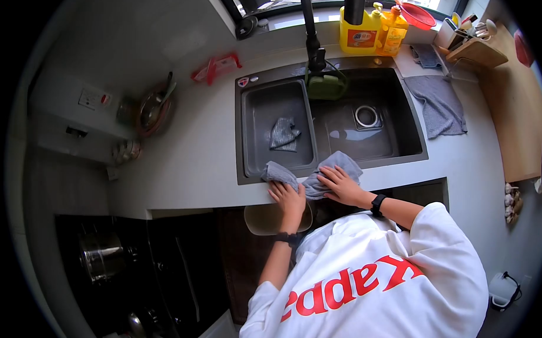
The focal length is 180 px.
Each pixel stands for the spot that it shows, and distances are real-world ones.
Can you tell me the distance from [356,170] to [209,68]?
687 mm

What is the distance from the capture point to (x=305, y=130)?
64.4 centimetres

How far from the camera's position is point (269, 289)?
33.1 cm

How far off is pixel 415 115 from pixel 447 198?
0.314 metres

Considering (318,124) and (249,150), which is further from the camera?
(318,124)

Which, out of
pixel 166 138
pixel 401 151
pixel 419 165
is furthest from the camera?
pixel 166 138

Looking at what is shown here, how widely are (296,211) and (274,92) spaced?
0.499m

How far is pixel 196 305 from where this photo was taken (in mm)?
803

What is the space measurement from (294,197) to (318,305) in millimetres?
330

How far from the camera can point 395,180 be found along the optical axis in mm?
470

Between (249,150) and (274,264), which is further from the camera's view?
(249,150)

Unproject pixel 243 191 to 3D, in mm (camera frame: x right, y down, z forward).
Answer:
(-90, 75, 596)

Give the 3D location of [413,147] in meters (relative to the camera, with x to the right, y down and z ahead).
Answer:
(0.495, -0.078, 0.487)

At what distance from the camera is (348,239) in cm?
30.0

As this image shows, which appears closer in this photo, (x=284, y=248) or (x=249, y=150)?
(x=284, y=248)

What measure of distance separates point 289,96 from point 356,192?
1.534ft

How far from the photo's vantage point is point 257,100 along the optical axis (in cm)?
72.6

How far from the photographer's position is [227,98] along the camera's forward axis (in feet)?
2.228

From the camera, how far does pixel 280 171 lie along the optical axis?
546mm

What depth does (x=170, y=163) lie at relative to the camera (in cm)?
73.1

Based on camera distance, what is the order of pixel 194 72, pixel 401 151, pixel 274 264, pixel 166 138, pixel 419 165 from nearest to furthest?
pixel 274 264 → pixel 419 165 → pixel 401 151 → pixel 194 72 → pixel 166 138

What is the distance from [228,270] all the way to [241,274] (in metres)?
0.121

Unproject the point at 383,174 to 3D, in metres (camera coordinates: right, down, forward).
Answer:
(0.345, 0.014, 0.483)
